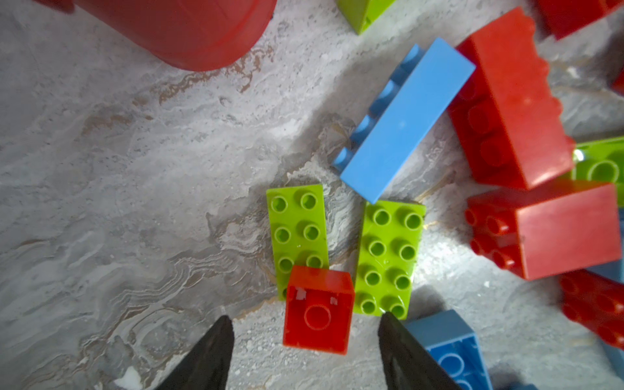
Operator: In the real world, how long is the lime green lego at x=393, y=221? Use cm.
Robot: 6.2
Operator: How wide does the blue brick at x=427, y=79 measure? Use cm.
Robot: 2.5
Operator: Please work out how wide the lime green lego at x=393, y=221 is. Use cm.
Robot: 3.1
